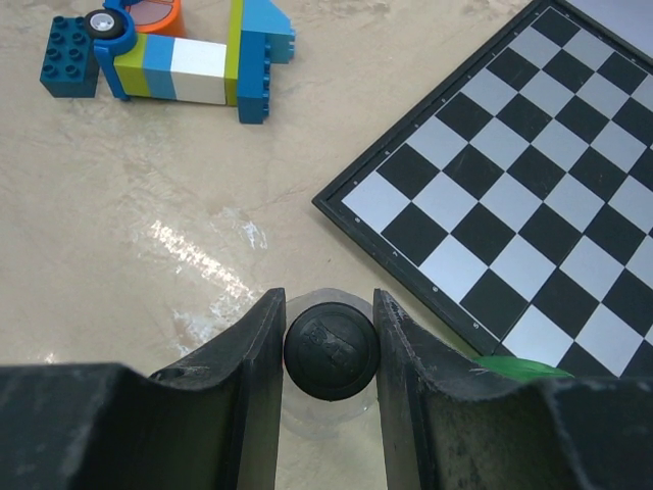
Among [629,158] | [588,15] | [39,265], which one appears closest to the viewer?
[39,265]

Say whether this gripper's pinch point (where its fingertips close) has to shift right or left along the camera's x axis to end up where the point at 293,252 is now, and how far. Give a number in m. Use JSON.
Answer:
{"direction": "left", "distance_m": 0.028}

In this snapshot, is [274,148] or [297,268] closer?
[297,268]

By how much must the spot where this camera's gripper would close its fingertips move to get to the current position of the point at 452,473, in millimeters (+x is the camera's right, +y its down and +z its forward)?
(17, 11, -97)

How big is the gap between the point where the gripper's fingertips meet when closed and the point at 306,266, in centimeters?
14.0

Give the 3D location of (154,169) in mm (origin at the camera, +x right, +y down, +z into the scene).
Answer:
(-137, -62, 304)

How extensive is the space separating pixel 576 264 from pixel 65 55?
0.416m

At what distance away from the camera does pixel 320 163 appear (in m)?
0.316

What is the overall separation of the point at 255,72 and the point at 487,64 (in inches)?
7.62

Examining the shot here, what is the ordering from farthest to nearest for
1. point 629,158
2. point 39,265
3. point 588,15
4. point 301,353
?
point 588,15
point 629,158
point 39,265
point 301,353

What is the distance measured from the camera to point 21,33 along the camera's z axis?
0.335m

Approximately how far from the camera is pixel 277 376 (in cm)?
11.9

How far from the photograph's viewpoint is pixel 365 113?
13.19 inches

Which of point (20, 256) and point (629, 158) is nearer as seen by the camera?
point (20, 256)

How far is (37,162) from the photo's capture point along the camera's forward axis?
0.298m

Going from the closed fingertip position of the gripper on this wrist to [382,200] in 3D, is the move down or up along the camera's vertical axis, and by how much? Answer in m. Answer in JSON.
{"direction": "up", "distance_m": 0.054}

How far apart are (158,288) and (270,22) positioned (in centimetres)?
22.4

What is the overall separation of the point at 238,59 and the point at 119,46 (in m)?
0.081

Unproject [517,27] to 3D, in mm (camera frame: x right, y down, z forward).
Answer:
(164, -200, 355)

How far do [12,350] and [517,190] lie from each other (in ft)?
1.193

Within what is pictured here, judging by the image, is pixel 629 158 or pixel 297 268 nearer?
pixel 297 268

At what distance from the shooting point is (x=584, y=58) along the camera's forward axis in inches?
13.69

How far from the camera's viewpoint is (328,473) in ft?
0.810

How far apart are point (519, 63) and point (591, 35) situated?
0.272ft

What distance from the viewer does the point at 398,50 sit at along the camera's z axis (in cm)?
36.1

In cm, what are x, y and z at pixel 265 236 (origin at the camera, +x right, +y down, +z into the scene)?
(-5.0, -1.1, 29.4)

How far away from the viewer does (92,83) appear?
1.037 feet
